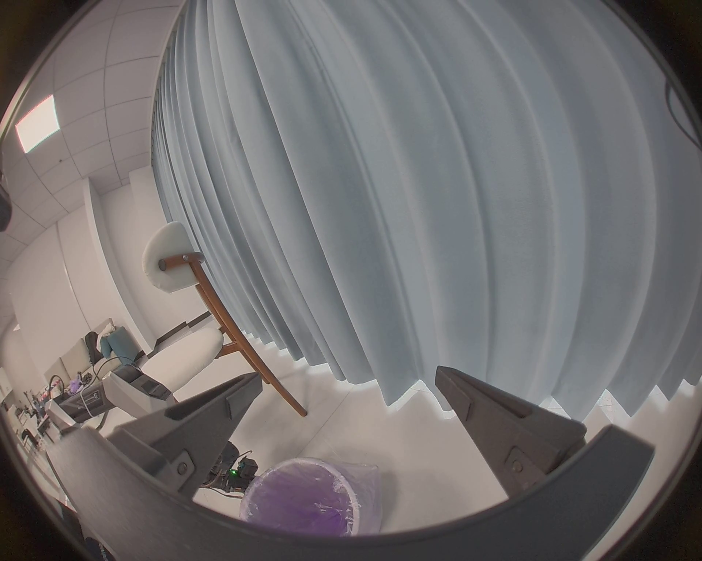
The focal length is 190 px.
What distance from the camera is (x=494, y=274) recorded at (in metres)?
0.288

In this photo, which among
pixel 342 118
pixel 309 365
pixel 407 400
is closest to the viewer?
pixel 342 118

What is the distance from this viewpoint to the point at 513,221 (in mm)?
212

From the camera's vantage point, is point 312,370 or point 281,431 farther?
point 312,370

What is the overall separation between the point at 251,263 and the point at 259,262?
97mm

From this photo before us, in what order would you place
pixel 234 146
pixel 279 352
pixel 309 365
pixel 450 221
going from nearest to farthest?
pixel 450 221, pixel 234 146, pixel 309 365, pixel 279 352

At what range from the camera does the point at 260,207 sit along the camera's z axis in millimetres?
482

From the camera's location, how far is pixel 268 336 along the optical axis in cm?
115.6

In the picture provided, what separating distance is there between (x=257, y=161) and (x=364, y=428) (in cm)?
84.6

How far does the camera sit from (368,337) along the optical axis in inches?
17.76

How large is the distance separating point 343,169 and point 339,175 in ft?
0.054

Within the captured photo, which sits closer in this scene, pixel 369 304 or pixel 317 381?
pixel 369 304

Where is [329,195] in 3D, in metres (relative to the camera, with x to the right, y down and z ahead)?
(-0.041, -0.170, 0.364)

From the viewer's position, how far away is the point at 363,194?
384 mm

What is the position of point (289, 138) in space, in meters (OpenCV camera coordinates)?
(-0.122, -0.287, 0.318)

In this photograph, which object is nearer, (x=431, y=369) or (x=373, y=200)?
(x=373, y=200)

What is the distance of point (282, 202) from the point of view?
456mm

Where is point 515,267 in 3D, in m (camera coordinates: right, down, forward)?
(0.258, -0.019, 0.236)

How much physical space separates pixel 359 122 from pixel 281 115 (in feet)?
0.547

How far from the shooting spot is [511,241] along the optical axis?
0.227 meters

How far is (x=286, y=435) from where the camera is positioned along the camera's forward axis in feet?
1.818

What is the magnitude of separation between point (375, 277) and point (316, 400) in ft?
1.900

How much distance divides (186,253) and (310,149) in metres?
0.406
